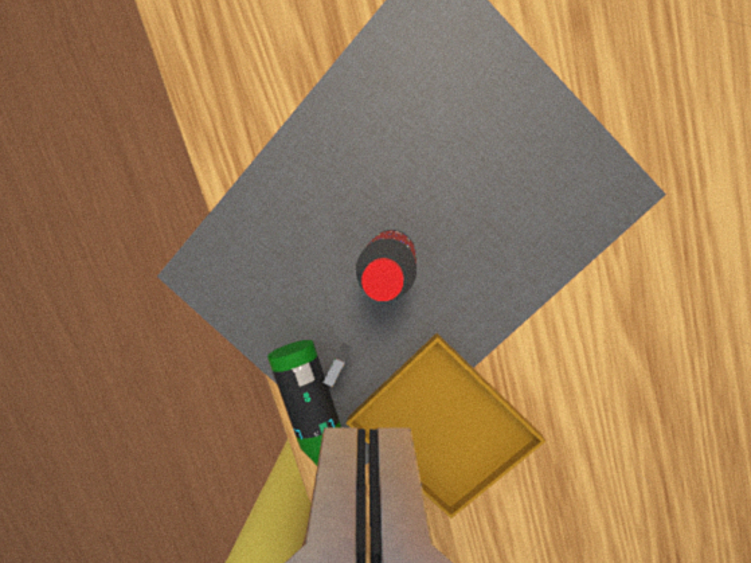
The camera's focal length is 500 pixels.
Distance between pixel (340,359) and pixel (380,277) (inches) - 6 inches
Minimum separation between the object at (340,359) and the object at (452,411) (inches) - 2 inches
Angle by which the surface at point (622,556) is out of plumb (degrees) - 90°
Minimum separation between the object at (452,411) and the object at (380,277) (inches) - 3 inches
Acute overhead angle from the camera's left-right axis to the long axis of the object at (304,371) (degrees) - 74°
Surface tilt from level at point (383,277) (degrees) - 0°
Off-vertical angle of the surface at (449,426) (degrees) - 90°
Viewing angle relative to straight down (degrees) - 11°
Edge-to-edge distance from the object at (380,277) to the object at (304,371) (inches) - 4 inches
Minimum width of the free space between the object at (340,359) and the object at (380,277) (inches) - 3 inches
